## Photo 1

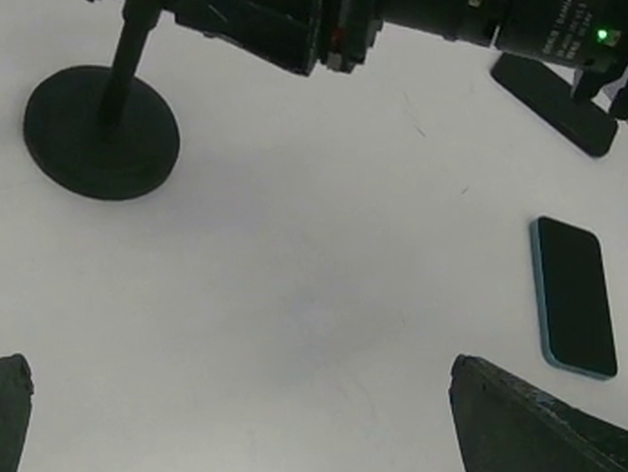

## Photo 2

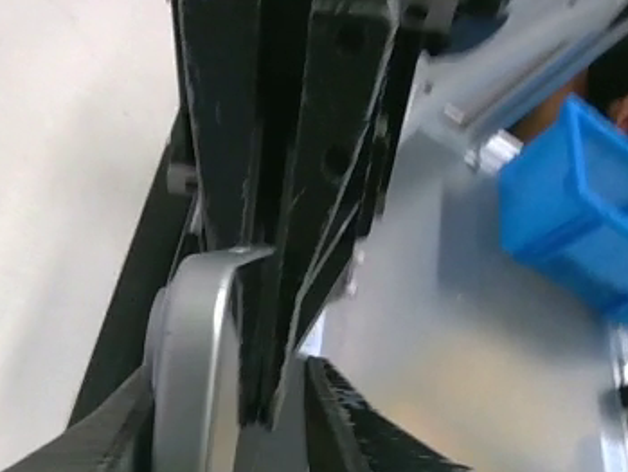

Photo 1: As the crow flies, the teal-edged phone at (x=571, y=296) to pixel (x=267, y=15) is 41 centimeters.
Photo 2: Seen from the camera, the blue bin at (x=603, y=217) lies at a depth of 71 centimeters.
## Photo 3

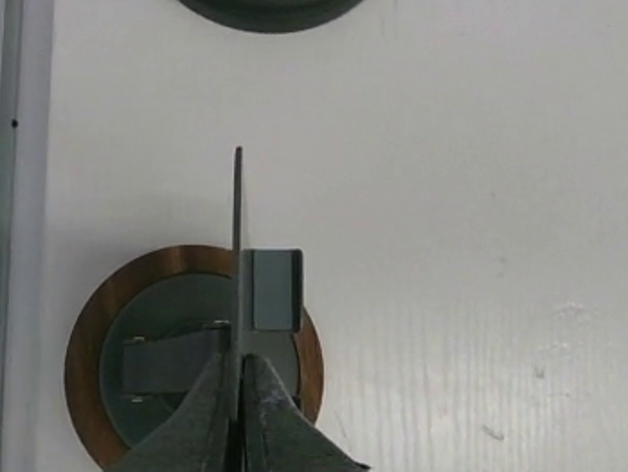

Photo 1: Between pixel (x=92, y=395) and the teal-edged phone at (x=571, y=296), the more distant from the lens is the teal-edged phone at (x=571, y=296).
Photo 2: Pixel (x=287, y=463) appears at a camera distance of 47 centimeters.
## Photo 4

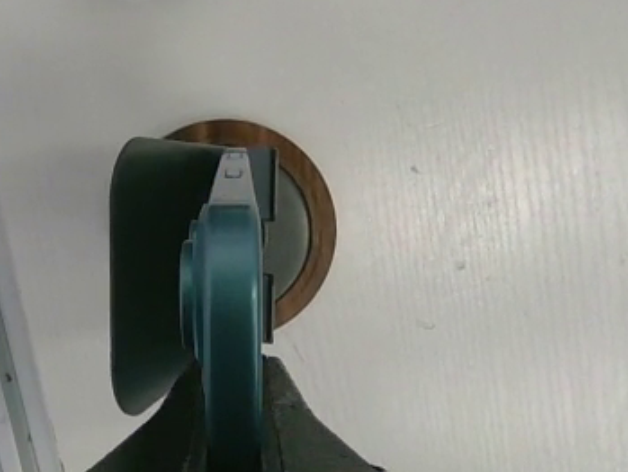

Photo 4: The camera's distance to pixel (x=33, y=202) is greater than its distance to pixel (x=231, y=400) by 20 centimeters.
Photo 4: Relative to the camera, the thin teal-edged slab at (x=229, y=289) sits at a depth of 10 centimeters.
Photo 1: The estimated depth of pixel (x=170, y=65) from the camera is 58 centimeters.
